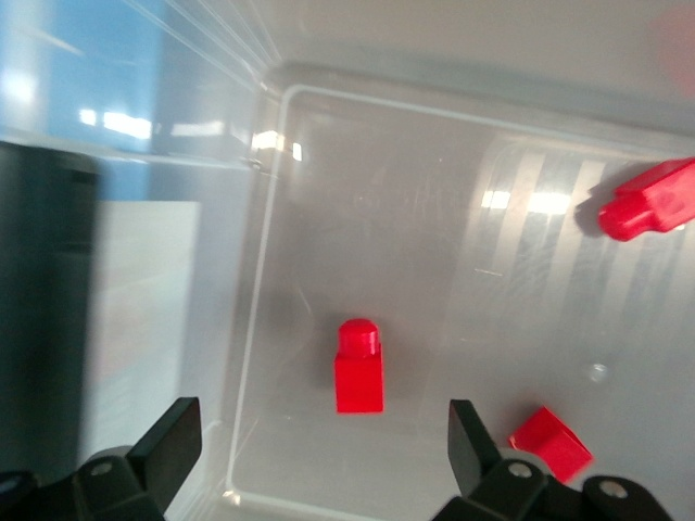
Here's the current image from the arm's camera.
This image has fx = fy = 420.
How far would I have to move to get from the spot at pixel [493, 124] to the spot at pixel [576, 386] in a straight line?
[A] 19.2 centimeters
[B] 32.1 centimeters
A
What's the distance to the spot at pixel [239, 99] from the camera position?
[A] 27.7 centimeters
[B] 13.2 centimeters
A
The spot at pixel [177, 504] — depth?
[A] 17.6 centimeters
[B] 100.9 centimeters
[C] 31.5 centimeters
[D] 56.4 centimeters
C
Distance from the spot at pixel [177, 504] to the spot at pixel [55, 208]?
[A] 14.7 centimeters
[B] 52.6 centimeters
[C] 27.8 centimeters
[D] 99.8 centimeters
C
Compute the norm of the vector from the spot at pixel [526, 26] to the spot at pixel [542, 359].
[A] 10.5 centimeters
[B] 5.0 centimeters
[C] 2.4 centimeters
[D] 22.0 centimeters
D
Compute the depth of the spot at pixel [542, 359] in camera coordinates.
[A] 4.1 centimeters
[B] 15.3 centimeters
[C] 7.9 centimeters
[D] 29.6 centimeters
D
I want to know how far the spot at pixel [576, 386] is from the camera.
[A] 29.8 centimeters
[B] 18.2 centimeters
A
From this vantage point, how far off is the spot at pixel [55, 208]?
[A] 8.0 centimeters
[B] 3.3 centimeters
[C] 5.1 centimeters
[D] 12.5 centimeters
D
